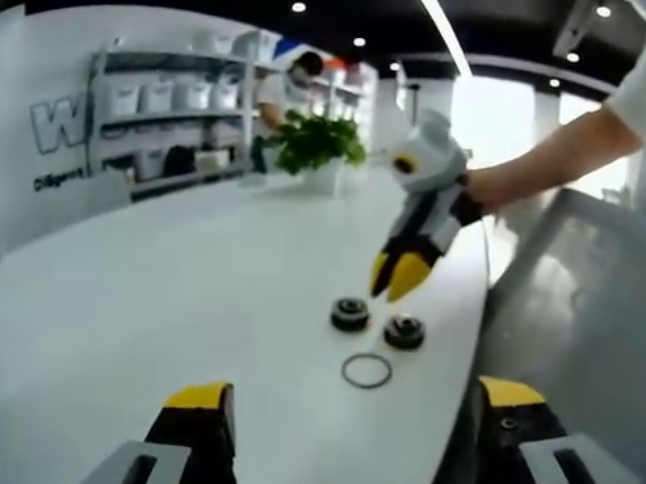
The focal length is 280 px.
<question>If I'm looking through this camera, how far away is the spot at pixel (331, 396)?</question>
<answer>Roughly 0.20 m.</answer>
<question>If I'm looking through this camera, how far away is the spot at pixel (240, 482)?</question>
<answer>Roughly 0.13 m.</answer>
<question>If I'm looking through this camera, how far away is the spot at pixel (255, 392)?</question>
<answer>Roughly 0.20 m.</answer>
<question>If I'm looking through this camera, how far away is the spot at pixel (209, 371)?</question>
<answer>Roughly 0.22 m.</answer>
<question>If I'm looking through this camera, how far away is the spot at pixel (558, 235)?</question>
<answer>Roughly 0.25 m.</answer>
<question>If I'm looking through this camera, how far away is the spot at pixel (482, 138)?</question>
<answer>Roughly 4.21 m.</answer>
